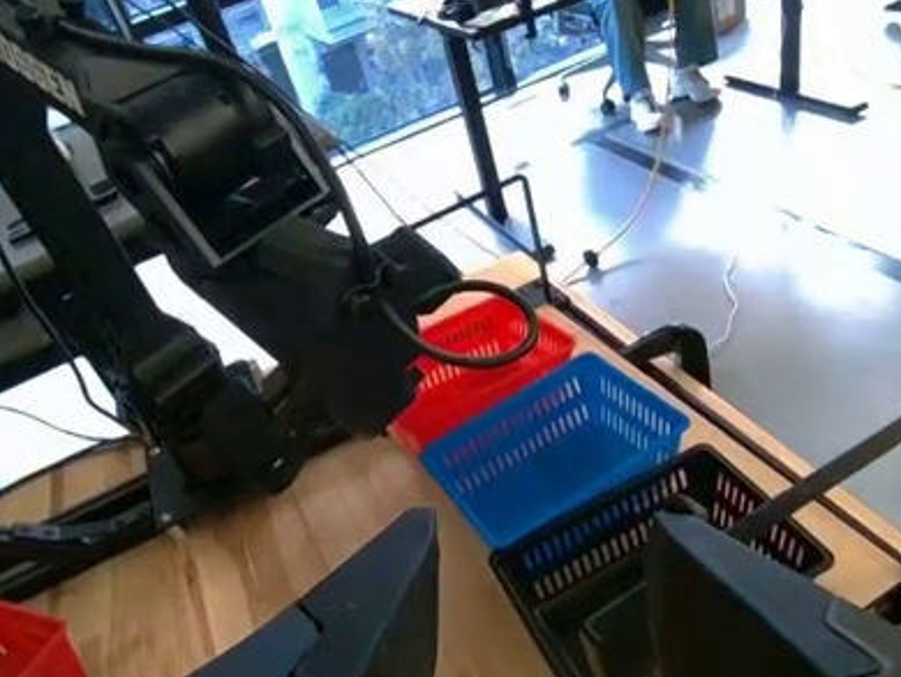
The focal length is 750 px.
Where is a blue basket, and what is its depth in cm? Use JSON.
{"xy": [583, 428], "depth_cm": 57.8}
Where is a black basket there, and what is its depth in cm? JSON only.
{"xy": [567, 571], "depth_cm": 45.9}
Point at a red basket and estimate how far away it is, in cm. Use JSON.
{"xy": [3, 650], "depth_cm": 58.4}
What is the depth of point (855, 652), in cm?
6.5
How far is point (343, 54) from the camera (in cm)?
339.4
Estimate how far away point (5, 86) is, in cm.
46.7
